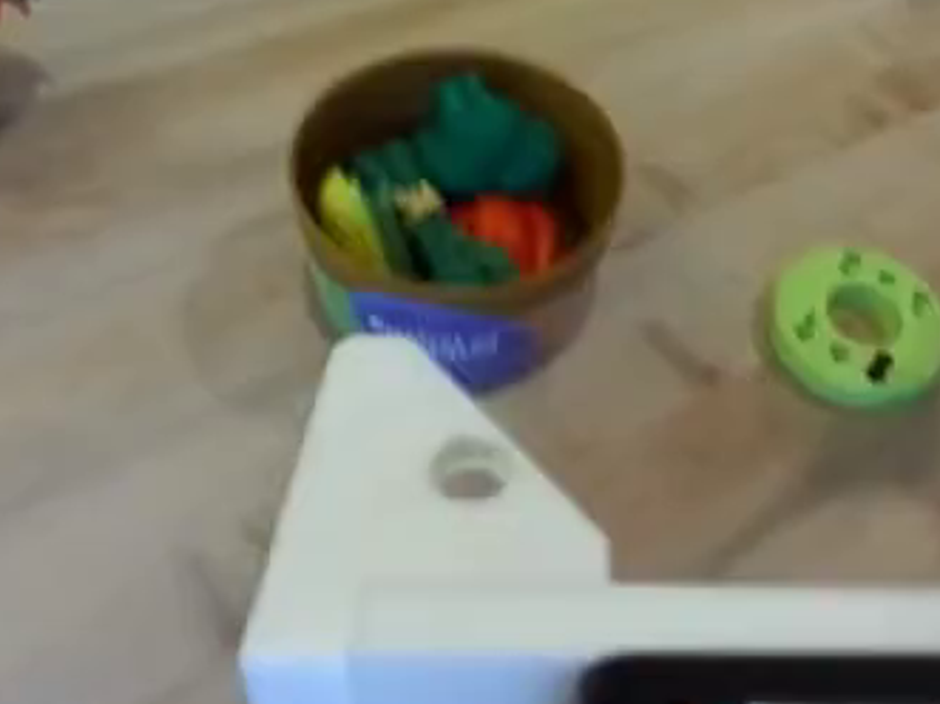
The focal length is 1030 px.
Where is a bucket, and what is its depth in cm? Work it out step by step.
Position in the image: (492, 330)
Edge pixels: (290, 163), (599, 257)
Apparent size = √((599 − 290)² + (257 − 163)²) = 323 px
True size ≈ 12.9 cm
Depth = focal length × true size / apparent size = 1030 × 12.9 / 323 = 41.1 cm
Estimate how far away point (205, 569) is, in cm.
39.6
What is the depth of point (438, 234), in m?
0.425
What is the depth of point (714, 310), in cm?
51.2
